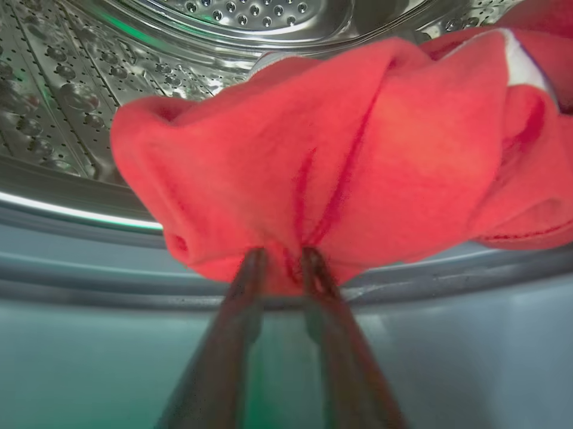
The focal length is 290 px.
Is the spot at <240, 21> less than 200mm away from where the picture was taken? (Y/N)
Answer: N
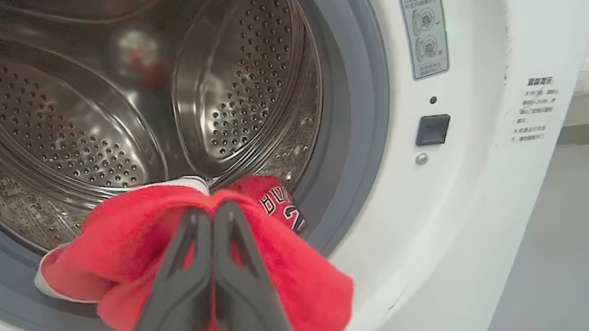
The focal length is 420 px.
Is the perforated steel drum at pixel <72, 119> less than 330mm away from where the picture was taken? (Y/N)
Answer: N
